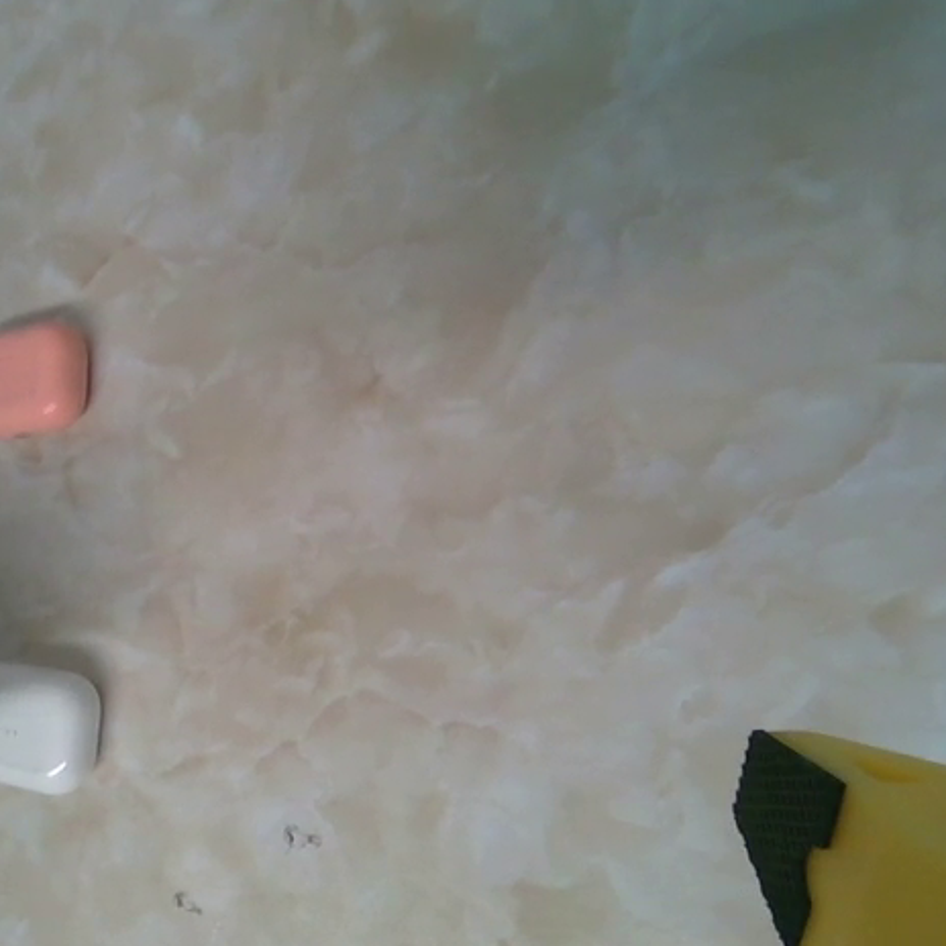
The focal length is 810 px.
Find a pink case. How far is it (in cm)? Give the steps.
Position in the image: (21, 374)
Opposite edges: (24, 327), (24, 433)
Size in pixels = 433 − 327 = 106 px
Real size ≈ 4.2 cm
Depth = focal length × real size / size in pixels = 810 × 4.2 / 106 = 32.1 cm
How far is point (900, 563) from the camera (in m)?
0.210
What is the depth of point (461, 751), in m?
0.250
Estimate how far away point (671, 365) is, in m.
0.240
